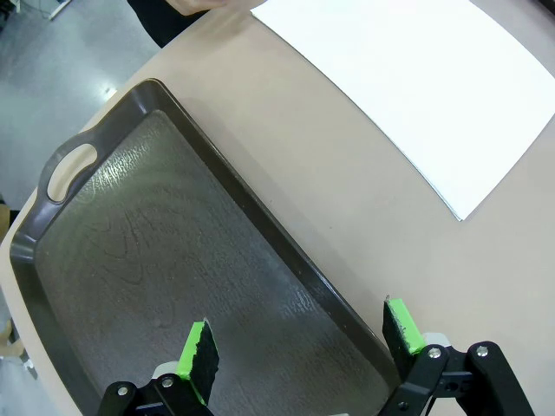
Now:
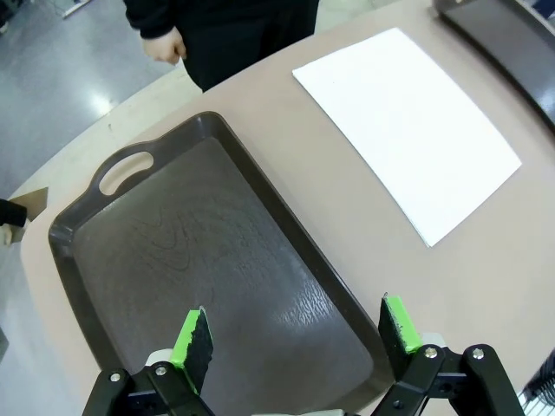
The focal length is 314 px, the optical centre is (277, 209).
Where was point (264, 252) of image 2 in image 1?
[230, 252]
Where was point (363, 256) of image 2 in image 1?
[368, 244]
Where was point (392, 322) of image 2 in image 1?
on the gripper
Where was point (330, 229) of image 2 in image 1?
[317, 210]
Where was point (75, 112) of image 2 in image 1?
[75, 108]
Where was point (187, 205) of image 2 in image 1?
[135, 201]
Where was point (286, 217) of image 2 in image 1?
[250, 202]
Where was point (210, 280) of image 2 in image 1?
[169, 293]
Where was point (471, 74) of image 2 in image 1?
out of view
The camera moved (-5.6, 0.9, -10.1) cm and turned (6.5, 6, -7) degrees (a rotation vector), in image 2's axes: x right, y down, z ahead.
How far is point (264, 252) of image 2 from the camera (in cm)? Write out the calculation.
Match in image 1: (230, 252)
Lens distortion: small
Without the rotation = (230, 252) rotated by (-6.5, -6, 7) degrees = (187, 282)
Parallax in x = 187 - 264 = -77 px
Pixels from centre = 187 - 277 = -90 px
Depth = (focal length * move right - pixels from centre * move ahead) / parallax = (314 * (-5.6) - (-90) * (-10.1)) / (-77) = (-1758.4 - 909) / (-77) = -2667.4 / (-77) = 34.6 cm
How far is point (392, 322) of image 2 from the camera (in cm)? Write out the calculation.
Match in image 1: it moves with the camera, so can't triangulate
Estimated depth ≈ 11.2 cm
